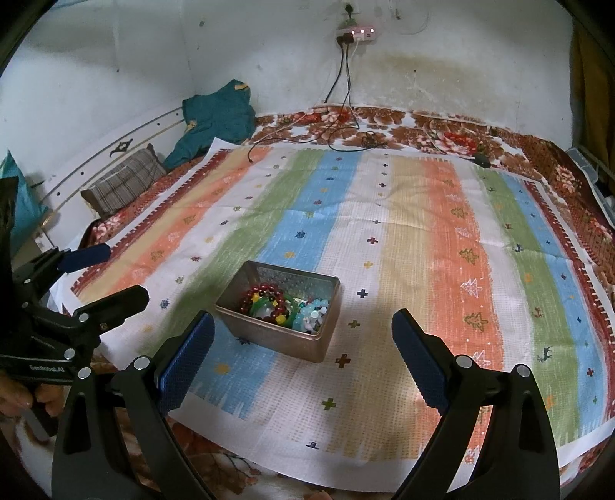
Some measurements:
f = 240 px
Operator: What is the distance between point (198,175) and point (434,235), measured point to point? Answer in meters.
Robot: ~0.793 m
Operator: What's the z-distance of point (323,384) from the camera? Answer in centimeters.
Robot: About 24.9 cm from the camera.
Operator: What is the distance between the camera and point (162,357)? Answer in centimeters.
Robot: Somewhere near 7.1 cm.
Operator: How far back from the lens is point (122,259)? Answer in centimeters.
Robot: It's roughly 47.7 cm from the lens.
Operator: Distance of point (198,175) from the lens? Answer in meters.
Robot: Its depth is about 0.787 m.
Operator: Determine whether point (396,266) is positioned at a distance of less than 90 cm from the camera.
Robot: Yep.
